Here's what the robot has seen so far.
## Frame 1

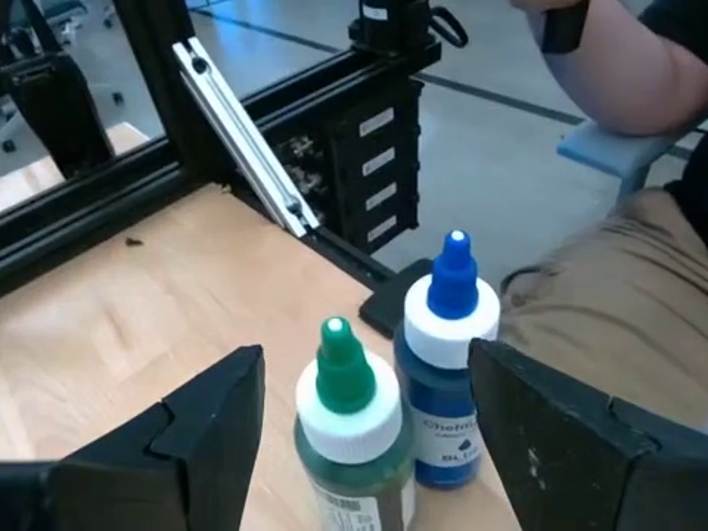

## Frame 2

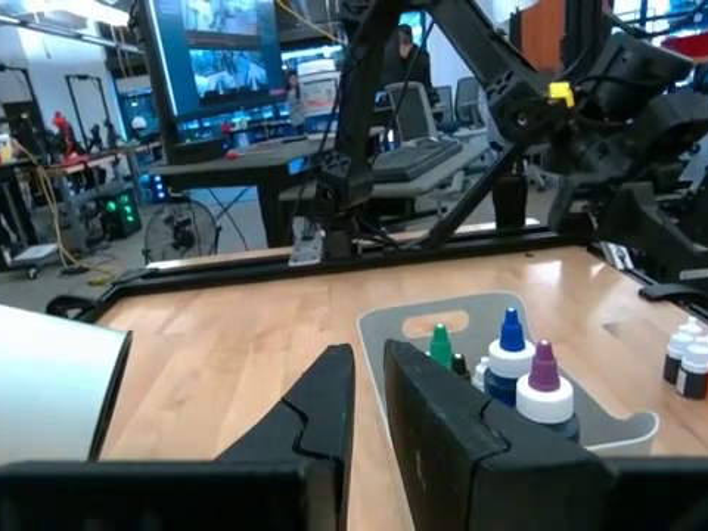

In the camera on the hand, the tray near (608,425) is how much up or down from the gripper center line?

Estimate: 124mm down.

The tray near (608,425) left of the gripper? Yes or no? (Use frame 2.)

no

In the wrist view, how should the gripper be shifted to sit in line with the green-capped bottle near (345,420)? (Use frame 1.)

Shift 4mm to the left and 17mm down.

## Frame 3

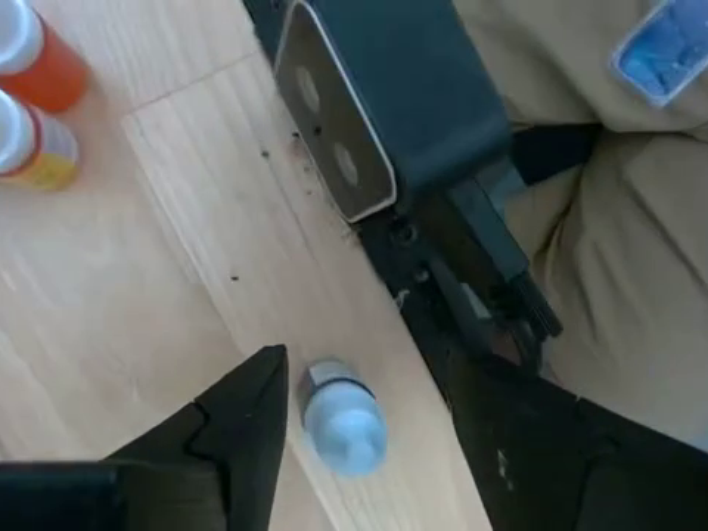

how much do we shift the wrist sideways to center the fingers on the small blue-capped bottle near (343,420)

About 6mm to the left.

